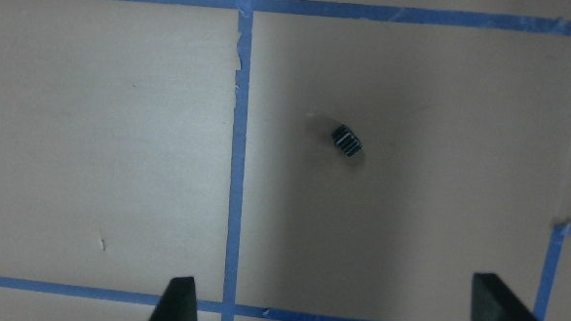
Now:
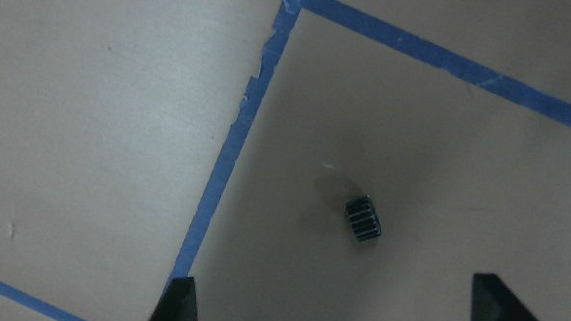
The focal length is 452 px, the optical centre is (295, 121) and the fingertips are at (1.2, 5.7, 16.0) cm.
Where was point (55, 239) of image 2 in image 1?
[136, 240]
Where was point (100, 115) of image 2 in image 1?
[142, 135]
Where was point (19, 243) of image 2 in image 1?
[110, 253]
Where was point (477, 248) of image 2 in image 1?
[437, 136]
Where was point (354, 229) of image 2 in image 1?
[343, 150]
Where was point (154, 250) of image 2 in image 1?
[210, 222]
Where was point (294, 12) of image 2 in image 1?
[249, 15]
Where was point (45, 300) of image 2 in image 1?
[142, 291]
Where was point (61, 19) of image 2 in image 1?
[94, 75]
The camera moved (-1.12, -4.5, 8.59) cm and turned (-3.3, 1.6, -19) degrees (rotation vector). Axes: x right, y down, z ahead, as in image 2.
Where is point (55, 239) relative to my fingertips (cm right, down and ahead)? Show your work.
Same point in image 1: (136, 240)
Lens distortion: small
With the camera's turn undone = (136, 240) rotated by (3.3, -1.6, 19) degrees = (98, 154)
Disparity in y = 154 - 239 = -85 px
Pixels from centre = 154 - 121 = 33 px
Depth = (focal length * move down - pixels from centre * move ahead) / disparity = (452 * (-4.5) - 33 * 8.59) / (-85) = (-2034 - 283.47) / (-85) = -2317.47 / (-85) = 27.3 cm
Right of the camera = (x - centre x) * depth / focal length = (55 - 295) * 27.3 / 452 = -14.5 cm
Down from the camera = (y - centre y) * depth / focal length = (239 - 121) * 27.3 / 452 = 7.1 cm
Offset = (right, down, depth) - fingertips = (-14.5, 7.1, 27.3) - (1.2, 5.7, 16.0) = (-15.7, 1.4, 11.3) cm
Between the fingers? no
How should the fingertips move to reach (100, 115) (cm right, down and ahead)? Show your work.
Same point in image 1: (142, 135)
Lens distortion: small
With the camera's turn undone = (142, 135) rotated by (3.3, -1.6, 19) degrees = (136, 56)
Disparity in y = 56 - 115 = -59 px
Pixels from centre = 56 - 121 = -65 px
Depth = (focal length * move down - pixels from centre * move ahead) / disparity = (452 * (-4.5) - (-65) * 8.59) / (-59) = (-2034 - (-558.35)) / (-59) = -1475.65 / (-59) = 25.0 cm
Right of the camera = (x - centre x) * depth / focal length = (100 - 295) * 25.0 / 452 = -10.8 cm
Down from the camera = (y - centre y) * depth / focal length = (115 - 121) * 25.0 / 452 = -0.3 cm
Offset = (right, down, depth) - fingertips = (-10.8, -0.3, 25.0) - (1.2, 5.7, 16.0) = (-12.0, -6.0, 9.0) cm
Between the fingers? no
